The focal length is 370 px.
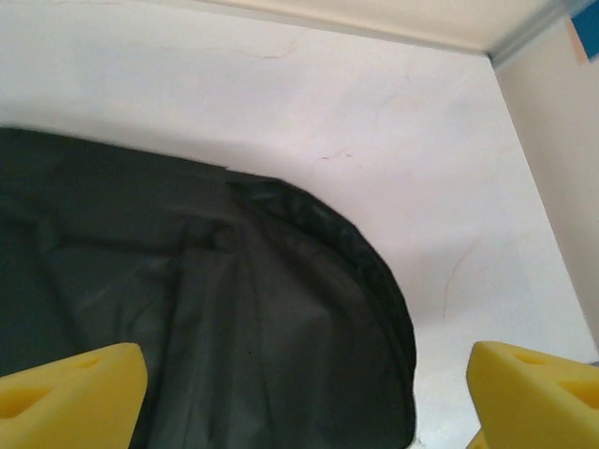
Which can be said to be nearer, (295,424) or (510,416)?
(510,416)

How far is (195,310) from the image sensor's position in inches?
11.69

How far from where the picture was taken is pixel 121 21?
1.508 ft

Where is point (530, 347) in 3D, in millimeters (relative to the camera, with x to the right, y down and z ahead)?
(359, 196, 569)

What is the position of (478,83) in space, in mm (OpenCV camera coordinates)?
(353, -274, 722)

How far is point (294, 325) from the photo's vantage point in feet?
1.075

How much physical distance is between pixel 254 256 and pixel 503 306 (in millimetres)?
441

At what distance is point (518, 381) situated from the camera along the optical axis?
0.241 ft

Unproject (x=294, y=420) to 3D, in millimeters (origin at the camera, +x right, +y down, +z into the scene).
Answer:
(-5, 160, 296)

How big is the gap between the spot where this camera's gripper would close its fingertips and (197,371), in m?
0.208

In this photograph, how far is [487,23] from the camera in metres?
0.708

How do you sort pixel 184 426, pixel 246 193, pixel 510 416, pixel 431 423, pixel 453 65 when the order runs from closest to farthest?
pixel 510 416 < pixel 184 426 < pixel 246 193 < pixel 431 423 < pixel 453 65

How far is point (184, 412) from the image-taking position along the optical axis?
0.836ft

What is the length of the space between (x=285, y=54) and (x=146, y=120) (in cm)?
23.6

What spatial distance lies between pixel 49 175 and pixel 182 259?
0.122 meters

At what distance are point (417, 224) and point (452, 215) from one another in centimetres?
7.6

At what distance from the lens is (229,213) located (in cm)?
33.9

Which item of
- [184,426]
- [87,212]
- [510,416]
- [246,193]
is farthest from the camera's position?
[246,193]

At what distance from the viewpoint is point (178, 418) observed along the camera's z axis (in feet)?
0.826

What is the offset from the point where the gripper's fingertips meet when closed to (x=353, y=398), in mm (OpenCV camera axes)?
(45, 119, 226)

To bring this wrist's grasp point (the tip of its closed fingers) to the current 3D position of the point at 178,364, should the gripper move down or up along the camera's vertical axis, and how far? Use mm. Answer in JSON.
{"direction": "down", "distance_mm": 71}

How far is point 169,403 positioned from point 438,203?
47.6 centimetres

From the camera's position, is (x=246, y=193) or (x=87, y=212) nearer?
(x=87, y=212)

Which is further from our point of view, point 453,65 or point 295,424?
point 453,65

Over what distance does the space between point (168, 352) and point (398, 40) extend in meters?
0.640

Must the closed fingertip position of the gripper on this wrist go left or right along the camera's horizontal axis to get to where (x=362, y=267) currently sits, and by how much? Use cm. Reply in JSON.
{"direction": "right", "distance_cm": 6.2}

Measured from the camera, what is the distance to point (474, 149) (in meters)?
0.655
